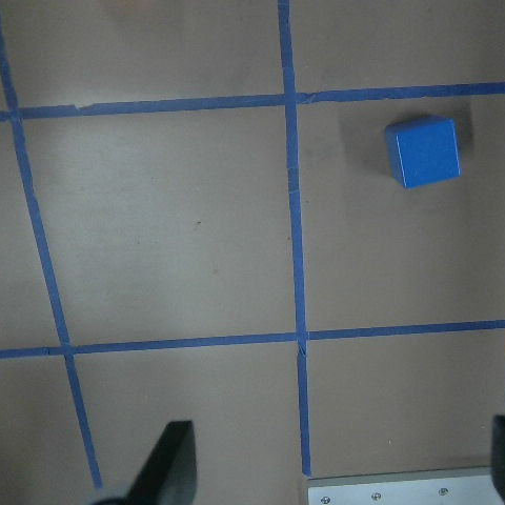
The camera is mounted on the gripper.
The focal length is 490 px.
How far in the gripper's pointing direction does the blue block at column 422, row 144 lie beyond the fingertips?
A: 261 millimetres
B: 1160 millimetres
C: 124 millimetres
D: 550 millimetres
A: 261 millimetres
In the end effector's frame, where vertically is the blue block at column 422, row 144 compared with the gripper's line of pointing?
A: up 119 millimetres
B: down 119 millimetres
A: up 119 millimetres
In order to align with the blue block at column 422, row 144, should the arm translate left or right?
A: right
B: left
A: right
